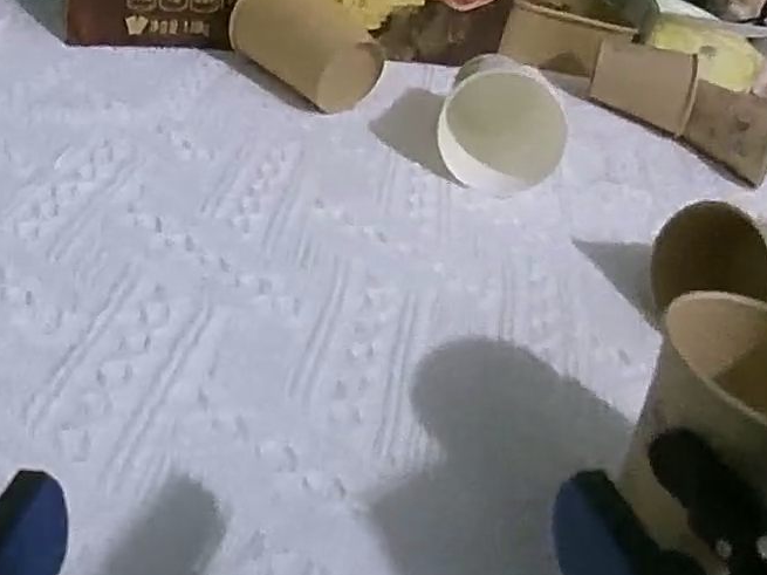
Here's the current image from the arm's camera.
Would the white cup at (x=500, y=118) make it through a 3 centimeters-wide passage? no
